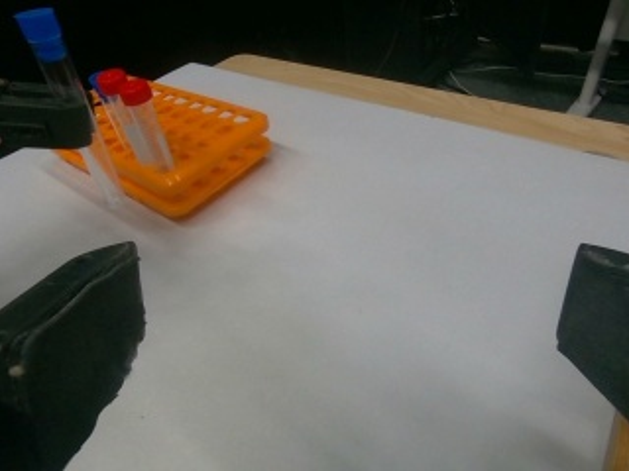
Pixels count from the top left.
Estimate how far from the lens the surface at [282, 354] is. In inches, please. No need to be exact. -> Looks like 10 inches.
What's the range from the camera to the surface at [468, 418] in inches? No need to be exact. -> It's about 9 inches away.
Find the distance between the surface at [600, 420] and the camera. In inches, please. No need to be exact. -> Its depth is about 8 inches.
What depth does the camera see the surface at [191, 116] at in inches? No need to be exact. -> Looks like 16 inches.
